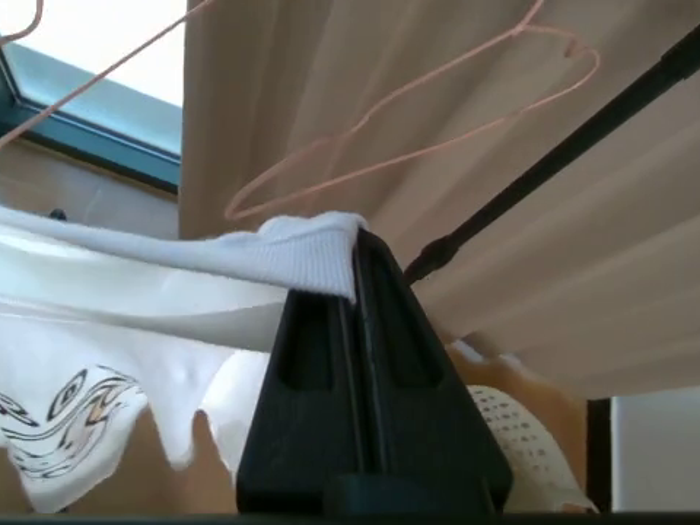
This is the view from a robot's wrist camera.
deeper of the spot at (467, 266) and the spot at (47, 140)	The spot at (47, 140)
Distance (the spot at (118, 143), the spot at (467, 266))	1.0m
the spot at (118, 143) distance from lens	1.3m
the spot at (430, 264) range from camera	0.6m
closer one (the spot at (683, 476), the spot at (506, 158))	The spot at (506, 158)
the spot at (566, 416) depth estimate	1.6m
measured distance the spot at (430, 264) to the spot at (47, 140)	1.2m
